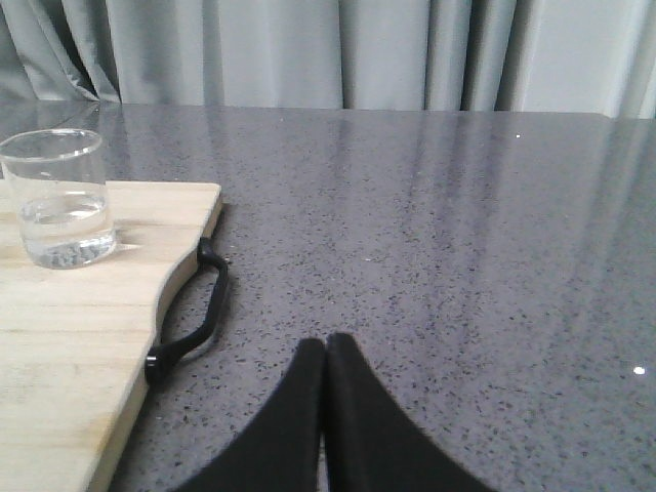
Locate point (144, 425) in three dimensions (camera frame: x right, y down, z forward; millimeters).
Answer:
(-71, 73, 192)

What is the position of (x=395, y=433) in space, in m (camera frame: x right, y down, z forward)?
(0.010, 0.030, 0.076)

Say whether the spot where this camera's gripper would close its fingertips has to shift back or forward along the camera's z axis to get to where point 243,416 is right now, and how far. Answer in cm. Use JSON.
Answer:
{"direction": "forward", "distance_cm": 8.0}

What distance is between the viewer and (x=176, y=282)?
26.6 centimetres

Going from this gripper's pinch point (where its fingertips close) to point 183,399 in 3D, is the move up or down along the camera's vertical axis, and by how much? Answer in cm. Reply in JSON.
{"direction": "down", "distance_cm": 3.5}

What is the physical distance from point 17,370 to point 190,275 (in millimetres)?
104

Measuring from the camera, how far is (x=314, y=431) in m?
0.077

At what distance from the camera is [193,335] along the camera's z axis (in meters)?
0.222

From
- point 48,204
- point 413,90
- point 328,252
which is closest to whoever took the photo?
point 48,204

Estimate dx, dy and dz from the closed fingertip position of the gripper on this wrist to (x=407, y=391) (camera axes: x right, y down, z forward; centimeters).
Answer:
(3.2, 3.5, 9.7)

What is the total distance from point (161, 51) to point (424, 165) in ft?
1.309

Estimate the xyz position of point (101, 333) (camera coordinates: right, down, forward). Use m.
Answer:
(-0.096, 0.041, 0.211)

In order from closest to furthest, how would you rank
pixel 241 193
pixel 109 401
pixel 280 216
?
1. pixel 109 401
2. pixel 280 216
3. pixel 241 193

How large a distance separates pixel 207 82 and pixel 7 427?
1.911 ft

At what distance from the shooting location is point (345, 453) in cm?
7.3

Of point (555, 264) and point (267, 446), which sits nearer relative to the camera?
point (267, 446)

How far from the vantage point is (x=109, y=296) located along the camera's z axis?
0.775 ft

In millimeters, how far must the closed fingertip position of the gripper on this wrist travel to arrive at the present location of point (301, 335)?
129

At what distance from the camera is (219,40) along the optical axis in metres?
0.658

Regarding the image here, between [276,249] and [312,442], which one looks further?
[276,249]

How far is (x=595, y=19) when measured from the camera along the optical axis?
0.639m

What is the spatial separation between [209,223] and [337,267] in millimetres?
89

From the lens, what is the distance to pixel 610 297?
28.3 cm

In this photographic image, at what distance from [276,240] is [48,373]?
0.550ft

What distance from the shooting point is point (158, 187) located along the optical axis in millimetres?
364

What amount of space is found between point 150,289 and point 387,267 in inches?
5.43

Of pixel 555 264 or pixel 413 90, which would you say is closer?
pixel 555 264
